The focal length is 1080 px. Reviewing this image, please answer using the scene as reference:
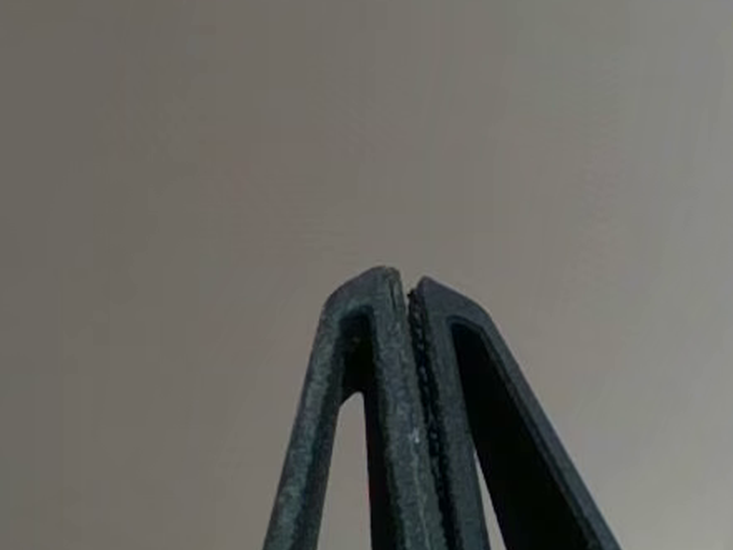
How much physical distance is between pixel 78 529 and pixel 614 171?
0.406 metres

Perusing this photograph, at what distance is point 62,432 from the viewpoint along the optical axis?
2.113ft

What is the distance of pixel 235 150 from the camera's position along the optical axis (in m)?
0.538

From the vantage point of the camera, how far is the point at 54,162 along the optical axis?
537 millimetres

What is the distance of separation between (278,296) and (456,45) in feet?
0.549

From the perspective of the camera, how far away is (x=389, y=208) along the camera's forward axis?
562 millimetres

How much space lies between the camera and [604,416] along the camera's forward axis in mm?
656

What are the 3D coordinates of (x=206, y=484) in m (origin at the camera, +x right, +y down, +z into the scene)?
(-0.102, 0.133, 0.675)

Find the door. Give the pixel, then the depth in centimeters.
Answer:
(240, 153), 53.9 centimeters

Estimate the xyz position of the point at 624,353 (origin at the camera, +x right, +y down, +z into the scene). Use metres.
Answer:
(0.145, 0.046, 0.626)

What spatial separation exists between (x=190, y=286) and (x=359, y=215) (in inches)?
3.97

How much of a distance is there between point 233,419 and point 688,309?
0.268 metres

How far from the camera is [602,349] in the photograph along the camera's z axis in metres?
0.624

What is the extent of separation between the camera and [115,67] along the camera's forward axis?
1.669ft

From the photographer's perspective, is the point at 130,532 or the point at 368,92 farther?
the point at 130,532

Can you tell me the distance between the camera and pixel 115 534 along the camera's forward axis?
0.699 meters
